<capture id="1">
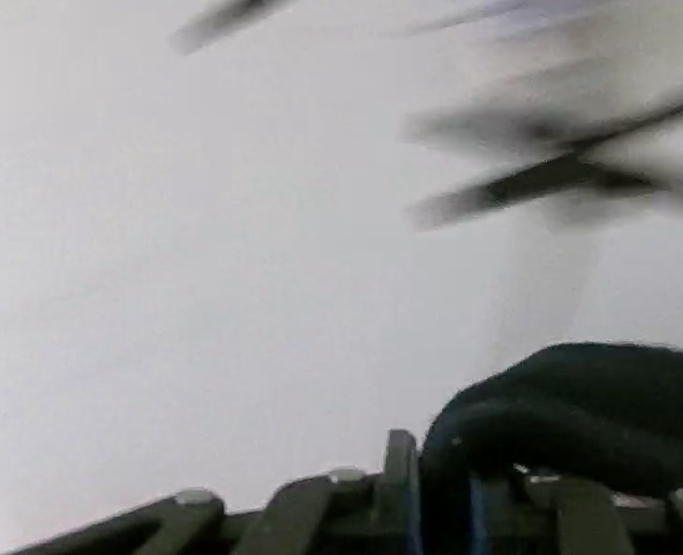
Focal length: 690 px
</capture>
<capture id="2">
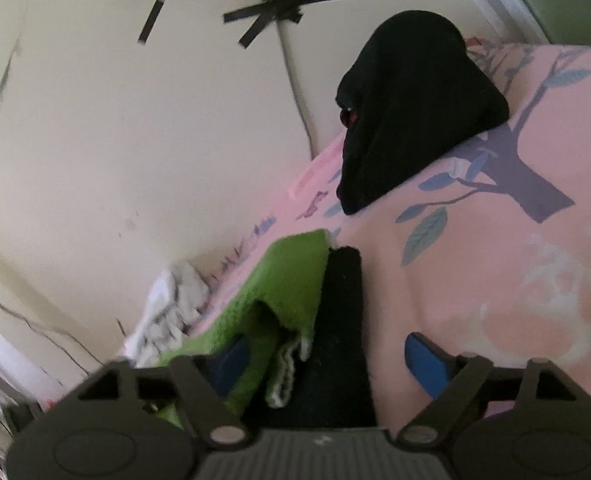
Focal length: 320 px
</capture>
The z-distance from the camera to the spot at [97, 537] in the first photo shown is 7.8 centimetres.
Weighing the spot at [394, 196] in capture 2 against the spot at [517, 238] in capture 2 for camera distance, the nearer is the spot at [517, 238] in capture 2.
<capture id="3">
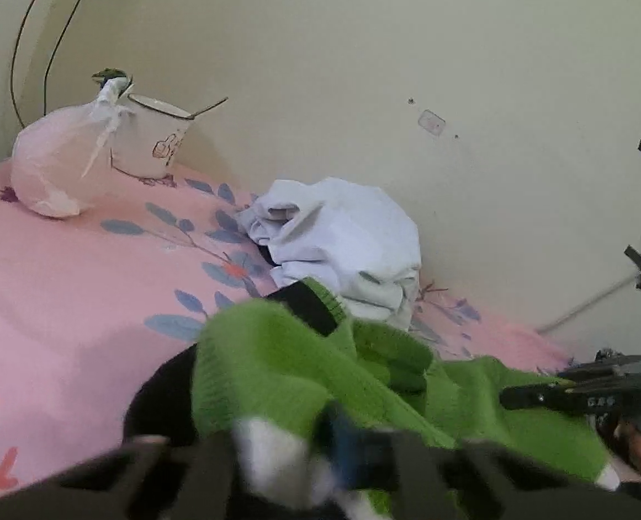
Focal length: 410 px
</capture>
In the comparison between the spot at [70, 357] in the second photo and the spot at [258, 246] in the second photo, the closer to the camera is the spot at [258, 246] in the second photo.
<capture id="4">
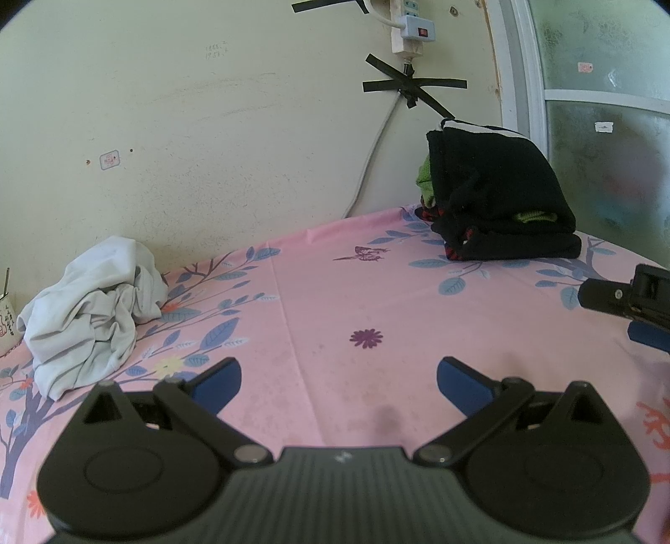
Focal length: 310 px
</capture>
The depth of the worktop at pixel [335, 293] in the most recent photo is 32.3 centimetres.
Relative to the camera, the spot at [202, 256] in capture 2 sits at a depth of 65.7 centimetres.
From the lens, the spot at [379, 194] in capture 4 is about 52.9 centimetres away.
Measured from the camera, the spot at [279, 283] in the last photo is 37.0 centimetres away.
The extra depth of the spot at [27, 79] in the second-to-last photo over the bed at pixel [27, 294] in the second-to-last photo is 24.9 centimetres.
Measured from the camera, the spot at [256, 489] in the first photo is 48.3 centimetres away.
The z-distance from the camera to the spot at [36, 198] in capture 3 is 27.5 centimetres.
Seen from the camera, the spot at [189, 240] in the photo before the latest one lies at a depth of 38.4 centimetres.
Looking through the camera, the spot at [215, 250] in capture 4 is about 46.2 centimetres away.
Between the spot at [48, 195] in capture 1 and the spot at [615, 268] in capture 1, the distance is 39.8 centimetres.
